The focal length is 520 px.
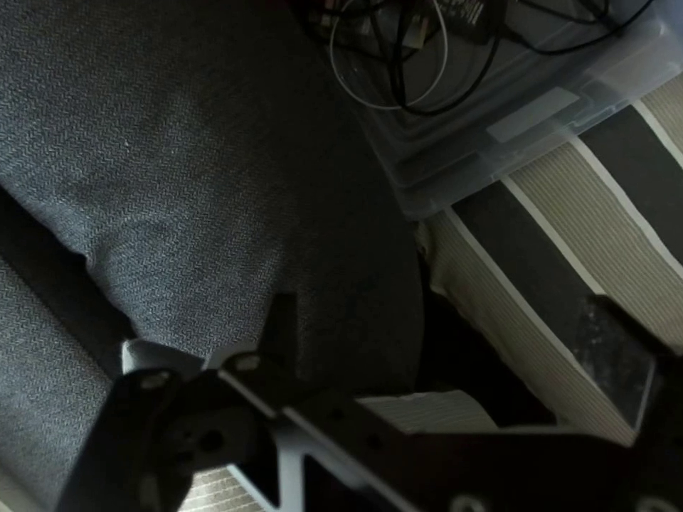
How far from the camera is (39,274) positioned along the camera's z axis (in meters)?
0.40

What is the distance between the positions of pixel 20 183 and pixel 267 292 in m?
0.20

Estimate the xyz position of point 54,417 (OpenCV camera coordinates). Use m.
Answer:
(-0.240, 0.136, 0.434)

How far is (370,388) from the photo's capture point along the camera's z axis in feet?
1.66

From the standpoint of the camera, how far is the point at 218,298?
1.376 ft

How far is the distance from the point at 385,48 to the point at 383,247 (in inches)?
11.29

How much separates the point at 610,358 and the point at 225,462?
10.4cm

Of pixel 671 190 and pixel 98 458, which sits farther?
pixel 671 190

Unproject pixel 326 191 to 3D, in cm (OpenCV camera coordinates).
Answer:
(-1.3, -5.5, 44.8)

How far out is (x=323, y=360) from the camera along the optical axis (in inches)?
18.25

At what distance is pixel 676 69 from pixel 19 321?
67.1 centimetres

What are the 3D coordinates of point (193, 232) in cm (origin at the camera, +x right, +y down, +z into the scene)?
(-11.3, -1.7, 39.5)

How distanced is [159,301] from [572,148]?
1.597ft

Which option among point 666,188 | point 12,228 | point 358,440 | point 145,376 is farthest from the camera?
point 666,188

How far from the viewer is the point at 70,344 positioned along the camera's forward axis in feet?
1.35

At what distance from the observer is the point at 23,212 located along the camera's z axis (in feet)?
1.29

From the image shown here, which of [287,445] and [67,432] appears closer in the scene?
[287,445]

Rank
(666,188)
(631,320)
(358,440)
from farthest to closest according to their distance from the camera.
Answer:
1. (666,188)
2. (631,320)
3. (358,440)

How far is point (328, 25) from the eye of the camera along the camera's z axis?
63.0 centimetres

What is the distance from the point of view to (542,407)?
71.4 cm

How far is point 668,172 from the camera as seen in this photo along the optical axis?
603 millimetres

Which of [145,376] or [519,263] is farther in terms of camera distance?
[519,263]

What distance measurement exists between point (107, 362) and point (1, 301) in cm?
9.1
